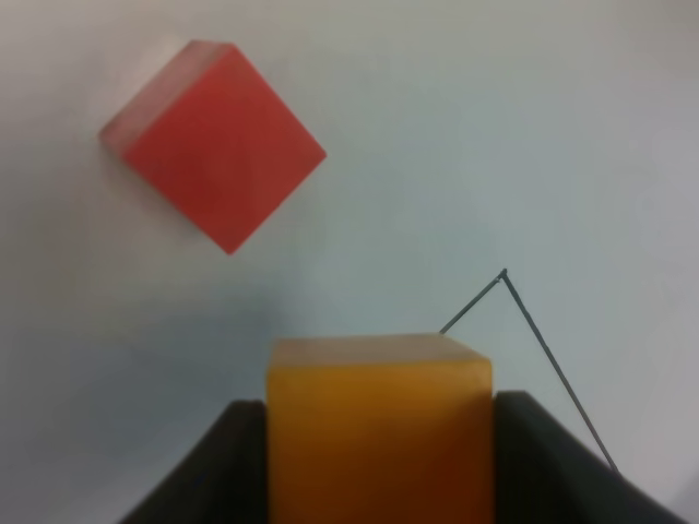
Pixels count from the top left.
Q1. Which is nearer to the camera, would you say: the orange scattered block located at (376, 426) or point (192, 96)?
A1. Of the orange scattered block located at (376, 426) and point (192, 96), the lower depth value goes to the orange scattered block located at (376, 426).

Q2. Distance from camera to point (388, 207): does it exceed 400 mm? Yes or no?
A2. No

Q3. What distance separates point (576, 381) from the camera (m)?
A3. Point (576, 381) appears at a camera distance of 0.337 m.

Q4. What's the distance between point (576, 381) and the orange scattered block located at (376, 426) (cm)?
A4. The distance separating point (576, 381) and the orange scattered block located at (376, 426) is roughly 24.3 cm.

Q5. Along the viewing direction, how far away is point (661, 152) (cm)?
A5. The camera is separated from point (661, 152) by 31.2 cm.

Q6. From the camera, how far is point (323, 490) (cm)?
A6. Point (323, 490) is at a depth of 12.1 cm.

